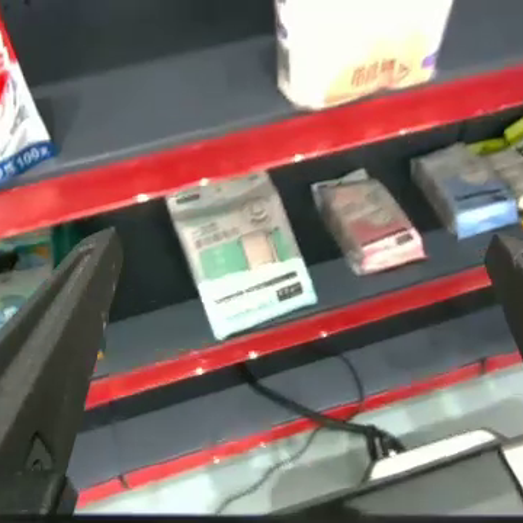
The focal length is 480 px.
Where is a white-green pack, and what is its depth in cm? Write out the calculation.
Pixel: (250, 275)
Endpoints: (191, 269), (292, 232)
Apparent size = √((292 - 191)² + (269 - 232)²) = 108 px
Physical size ≈ 16.4 cm
Distance from the camera = focal length × physical size / apparent size = 480 × 16.4 / 108 = 72.9 cm
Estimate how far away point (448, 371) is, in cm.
106.9
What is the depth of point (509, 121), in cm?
93.6
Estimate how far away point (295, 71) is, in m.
0.415
